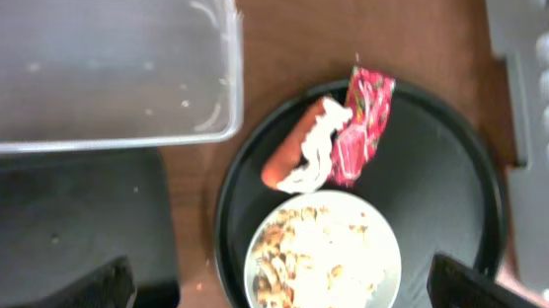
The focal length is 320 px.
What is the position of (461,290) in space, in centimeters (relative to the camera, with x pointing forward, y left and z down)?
(7.6, -4.6, 3.4)

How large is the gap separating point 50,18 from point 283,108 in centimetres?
27.5

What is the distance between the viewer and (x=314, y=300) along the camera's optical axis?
37.7 cm

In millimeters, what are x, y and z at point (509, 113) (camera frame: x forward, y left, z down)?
(424, -321, -56)

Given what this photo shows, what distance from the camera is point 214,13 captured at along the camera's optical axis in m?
0.38

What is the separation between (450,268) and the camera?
8.2cm

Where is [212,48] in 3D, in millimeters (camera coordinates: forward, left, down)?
(377, 72, -122)

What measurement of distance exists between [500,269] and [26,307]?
0.58m

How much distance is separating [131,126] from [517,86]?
19.06 inches

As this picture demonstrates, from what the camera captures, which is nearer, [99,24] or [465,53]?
[99,24]

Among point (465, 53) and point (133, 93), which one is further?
point (465, 53)

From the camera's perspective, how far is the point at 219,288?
37.6cm

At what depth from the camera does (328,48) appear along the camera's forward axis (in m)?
0.40

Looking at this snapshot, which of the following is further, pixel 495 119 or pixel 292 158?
pixel 495 119

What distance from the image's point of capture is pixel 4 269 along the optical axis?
0.35 m

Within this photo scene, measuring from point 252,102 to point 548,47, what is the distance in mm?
347

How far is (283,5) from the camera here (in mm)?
392

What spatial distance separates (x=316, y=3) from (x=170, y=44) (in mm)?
183

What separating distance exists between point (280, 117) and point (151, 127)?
0.484ft

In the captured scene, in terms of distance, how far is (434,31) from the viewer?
414mm

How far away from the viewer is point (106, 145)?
1.187 feet
